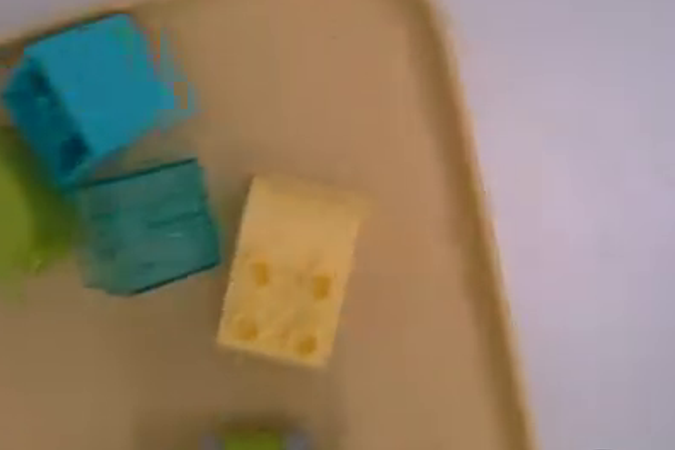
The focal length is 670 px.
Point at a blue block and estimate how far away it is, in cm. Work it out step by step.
Position in the image: (149, 227)
Edge pixels: (84, 245), (210, 214)
Span in the image = √((210 − 84)² + (245 − 214)²) = 130 px
Physical span ≈ 3.7 cm
Depth = focal length × physical span ÷ span in the image = 670 × 3.7 ÷ 130 = 19.1 cm
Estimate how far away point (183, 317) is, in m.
0.211
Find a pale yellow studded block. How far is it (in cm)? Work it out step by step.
Position in the image: (300, 227)
Edge pixels: (271, 356), (310, 183)
Span in the image = √((310 − 271)² + (356 − 183)²) = 177 px
Physical span ≈ 5.1 cm
Depth = focal length × physical span ÷ span in the image = 670 × 5.1 ÷ 177 = 19.3 cm
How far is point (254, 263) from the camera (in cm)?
18.5
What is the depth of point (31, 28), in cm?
19.3
